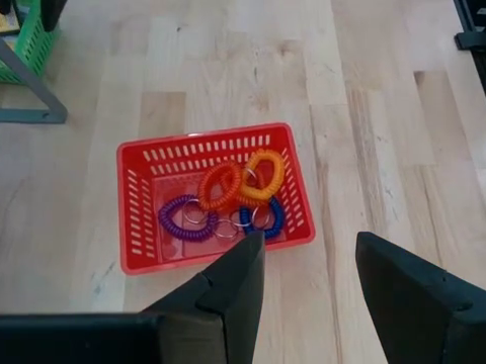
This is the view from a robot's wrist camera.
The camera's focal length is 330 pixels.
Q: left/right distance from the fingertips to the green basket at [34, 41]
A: 262 millimetres to the left
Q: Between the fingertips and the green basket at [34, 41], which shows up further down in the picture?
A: the fingertips
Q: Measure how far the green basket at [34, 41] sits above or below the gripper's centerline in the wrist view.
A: 80 millimetres up
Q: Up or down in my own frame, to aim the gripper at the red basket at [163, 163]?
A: down
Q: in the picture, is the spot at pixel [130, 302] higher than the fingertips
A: no
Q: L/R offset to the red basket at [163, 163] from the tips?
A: 124 millimetres to the left
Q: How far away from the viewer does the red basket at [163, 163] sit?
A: approximately 312 millimetres
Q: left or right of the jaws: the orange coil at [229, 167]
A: left
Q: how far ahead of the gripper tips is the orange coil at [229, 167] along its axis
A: approximately 212 millimetres
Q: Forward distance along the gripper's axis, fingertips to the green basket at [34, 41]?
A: approximately 262 millimetres
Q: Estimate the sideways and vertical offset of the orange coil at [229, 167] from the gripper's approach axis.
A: 63 millimetres to the left, 38 millimetres down
